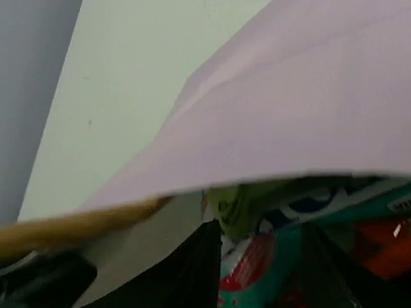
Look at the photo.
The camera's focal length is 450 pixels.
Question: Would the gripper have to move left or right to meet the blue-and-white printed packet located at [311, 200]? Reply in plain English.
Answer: In the photo, the blue-and-white printed packet located at [311, 200] is found to the right of the gripper.

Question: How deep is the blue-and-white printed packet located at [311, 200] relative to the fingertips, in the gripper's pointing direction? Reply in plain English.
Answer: In the pointing direction, the distance still to close between the jaws and the blue-and-white printed packet located at [311, 200] is 14 mm.

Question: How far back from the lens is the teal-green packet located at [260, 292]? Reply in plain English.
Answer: Along the camera's viewing axis, the teal-green packet located at [260, 292] is 173 mm out.

